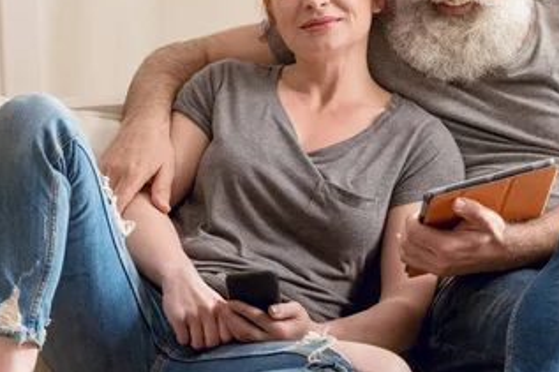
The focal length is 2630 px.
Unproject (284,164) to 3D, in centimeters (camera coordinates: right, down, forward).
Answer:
(1, -3, 411)

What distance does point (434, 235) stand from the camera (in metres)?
3.69

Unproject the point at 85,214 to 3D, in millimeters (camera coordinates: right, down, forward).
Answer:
(-274, 40, 3717)

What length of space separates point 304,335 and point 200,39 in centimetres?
103

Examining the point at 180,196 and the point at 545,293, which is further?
the point at 180,196

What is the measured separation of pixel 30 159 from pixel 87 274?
0.73ft

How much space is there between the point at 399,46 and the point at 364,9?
0.14 m

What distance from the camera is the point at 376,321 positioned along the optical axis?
3.83 metres

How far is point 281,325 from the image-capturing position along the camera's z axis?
12.2 feet

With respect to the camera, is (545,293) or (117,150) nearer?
(545,293)

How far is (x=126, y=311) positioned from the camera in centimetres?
379

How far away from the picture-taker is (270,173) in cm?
408

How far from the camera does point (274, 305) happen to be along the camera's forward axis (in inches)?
146

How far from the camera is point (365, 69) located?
4.32 m

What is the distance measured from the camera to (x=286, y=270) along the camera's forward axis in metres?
4.02

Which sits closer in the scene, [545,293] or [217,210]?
[545,293]

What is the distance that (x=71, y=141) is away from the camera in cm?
364

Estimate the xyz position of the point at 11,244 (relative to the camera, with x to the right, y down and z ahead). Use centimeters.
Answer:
(-36, 8, 357)

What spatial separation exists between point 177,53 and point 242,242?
571mm

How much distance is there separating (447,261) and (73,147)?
0.55 metres

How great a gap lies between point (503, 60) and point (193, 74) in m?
0.55
